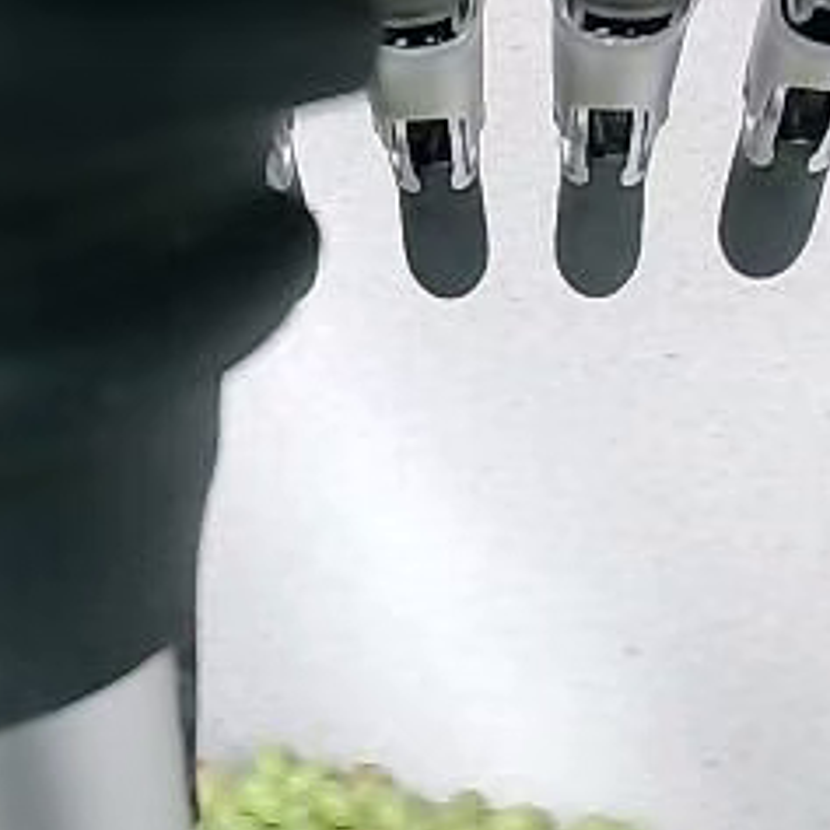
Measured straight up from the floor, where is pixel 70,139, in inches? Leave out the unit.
24.0
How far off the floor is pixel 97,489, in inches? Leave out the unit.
23.5
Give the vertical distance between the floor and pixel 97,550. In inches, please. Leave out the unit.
23.4
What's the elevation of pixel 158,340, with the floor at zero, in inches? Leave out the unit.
23.6
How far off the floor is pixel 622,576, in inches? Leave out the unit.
0.0
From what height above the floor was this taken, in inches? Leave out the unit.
25.6
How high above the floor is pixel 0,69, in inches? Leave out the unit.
24.2
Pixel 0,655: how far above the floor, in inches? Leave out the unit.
23.3
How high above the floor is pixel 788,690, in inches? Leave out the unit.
0.0
